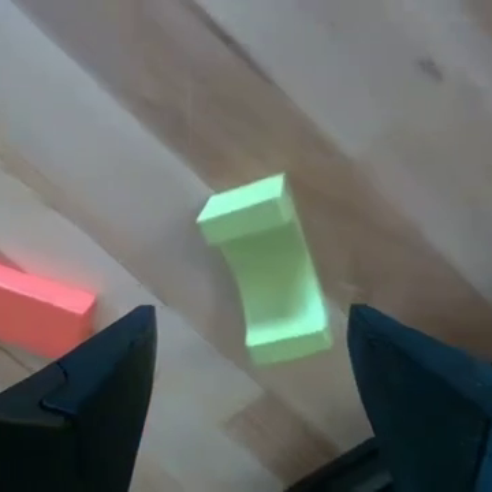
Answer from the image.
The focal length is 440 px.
how far left or right do the fingers have to go to be in line with the red block at <21, 304>
1) left 95 mm
2) right 95 mm

1

The green block at <265, 267>: how far in front of the fingers, along the direction the hand points?
1) 153 mm
2) 88 mm
3) 50 mm
4) 29 mm

3

In gripper-forward terms, how far away is the red block at <21, 304> from the tips?
1) 107 mm
2) 74 mm
3) 51 mm
4) 154 mm

2

